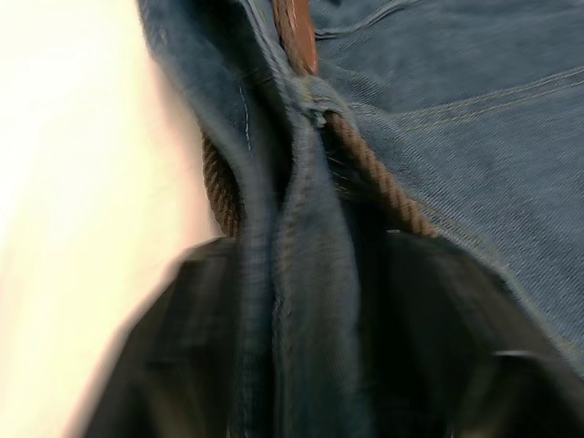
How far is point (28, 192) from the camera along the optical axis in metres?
0.14

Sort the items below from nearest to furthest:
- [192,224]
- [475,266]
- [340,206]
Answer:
[475,266], [340,206], [192,224]

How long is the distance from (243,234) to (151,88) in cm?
10.6

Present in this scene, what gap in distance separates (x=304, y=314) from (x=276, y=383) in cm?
1.6

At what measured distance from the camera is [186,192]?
13.4 centimetres

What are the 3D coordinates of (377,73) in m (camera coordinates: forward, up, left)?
(0.149, 0.059, -0.037)

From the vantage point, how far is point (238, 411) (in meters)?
0.07

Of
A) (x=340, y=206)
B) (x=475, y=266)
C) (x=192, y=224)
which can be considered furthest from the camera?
(x=192, y=224)

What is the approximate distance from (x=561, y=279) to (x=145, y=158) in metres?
0.15

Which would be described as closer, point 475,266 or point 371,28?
point 475,266

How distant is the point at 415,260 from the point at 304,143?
41mm

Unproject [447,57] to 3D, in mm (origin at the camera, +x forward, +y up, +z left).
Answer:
(156, 69, -70)

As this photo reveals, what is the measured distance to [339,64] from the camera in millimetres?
146

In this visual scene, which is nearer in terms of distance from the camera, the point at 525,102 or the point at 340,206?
the point at 340,206

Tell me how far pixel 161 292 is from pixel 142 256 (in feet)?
0.20

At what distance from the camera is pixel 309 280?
8.6 centimetres

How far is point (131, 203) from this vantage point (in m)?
0.14

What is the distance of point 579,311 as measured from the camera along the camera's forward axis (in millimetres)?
101

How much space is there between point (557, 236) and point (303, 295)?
0.291ft

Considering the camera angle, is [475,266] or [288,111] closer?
[475,266]

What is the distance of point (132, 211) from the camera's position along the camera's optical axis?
0.14m

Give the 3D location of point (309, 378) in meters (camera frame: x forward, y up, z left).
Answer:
(0.079, -0.036, -0.004)

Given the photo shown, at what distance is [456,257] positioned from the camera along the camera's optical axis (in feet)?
0.24
